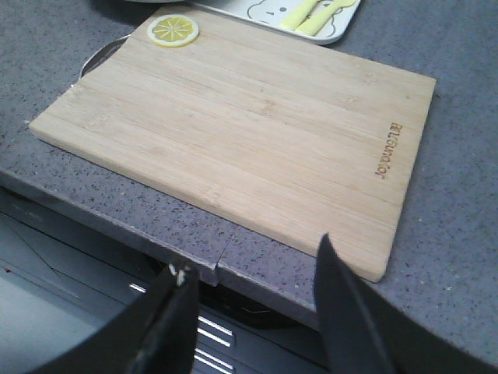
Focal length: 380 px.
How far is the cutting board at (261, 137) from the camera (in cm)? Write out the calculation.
Real span ≈ 32.2 cm
Edge pixels: (77, 83), (408, 181)
Span in the image = √((408 - 77)² + (181 - 83)²) = 345 px
Depth = focal length · real span / span in the image = 380 · 32.2 / 345 = 35.5 cm
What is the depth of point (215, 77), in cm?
39.3
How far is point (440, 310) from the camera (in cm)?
27.6
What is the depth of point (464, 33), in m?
0.481
